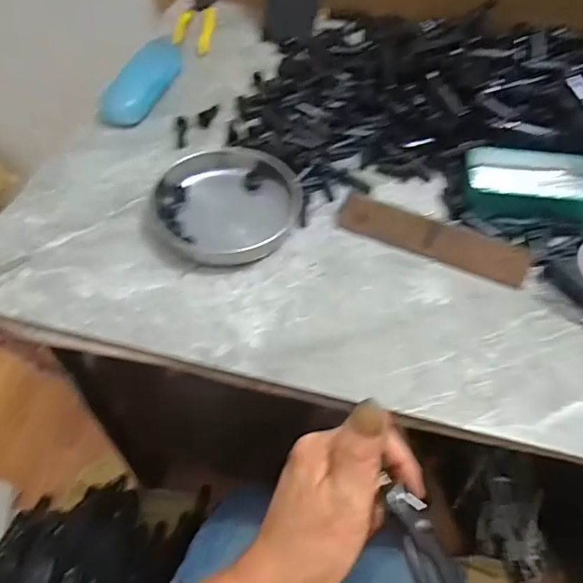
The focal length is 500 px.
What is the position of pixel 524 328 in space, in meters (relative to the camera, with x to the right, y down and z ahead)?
(0.201, 0.032, 0.437)

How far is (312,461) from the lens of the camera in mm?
270

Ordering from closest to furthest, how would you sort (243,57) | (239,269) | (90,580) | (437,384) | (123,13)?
1. (437,384)
2. (239,269)
3. (243,57)
4. (90,580)
5. (123,13)

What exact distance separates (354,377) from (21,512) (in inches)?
38.17

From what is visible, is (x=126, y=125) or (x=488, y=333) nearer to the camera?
(x=488, y=333)

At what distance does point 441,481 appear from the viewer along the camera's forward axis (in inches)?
43.89

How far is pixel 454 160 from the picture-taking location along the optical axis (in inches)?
21.36

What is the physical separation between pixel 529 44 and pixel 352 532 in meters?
0.640

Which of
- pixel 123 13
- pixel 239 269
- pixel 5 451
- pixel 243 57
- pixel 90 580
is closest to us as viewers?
pixel 239 269

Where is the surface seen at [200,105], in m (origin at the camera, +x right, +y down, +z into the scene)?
(-0.114, -0.231, 0.636)

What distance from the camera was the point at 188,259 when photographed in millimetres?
468

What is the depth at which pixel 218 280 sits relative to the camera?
1.491 feet

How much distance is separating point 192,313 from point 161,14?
637 millimetres

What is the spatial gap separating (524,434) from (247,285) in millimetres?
254

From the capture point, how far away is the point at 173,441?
930 millimetres

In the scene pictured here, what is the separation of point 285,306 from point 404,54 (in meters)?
0.404

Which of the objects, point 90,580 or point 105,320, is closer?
point 105,320

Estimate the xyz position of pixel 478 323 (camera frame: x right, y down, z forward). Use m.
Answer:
(0.163, 0.028, 0.439)

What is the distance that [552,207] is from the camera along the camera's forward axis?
0.502 m

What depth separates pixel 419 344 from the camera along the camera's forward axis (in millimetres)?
426

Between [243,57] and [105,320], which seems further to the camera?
[243,57]

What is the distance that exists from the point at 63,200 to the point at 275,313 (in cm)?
25.7

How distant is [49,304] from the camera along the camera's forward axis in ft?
1.418
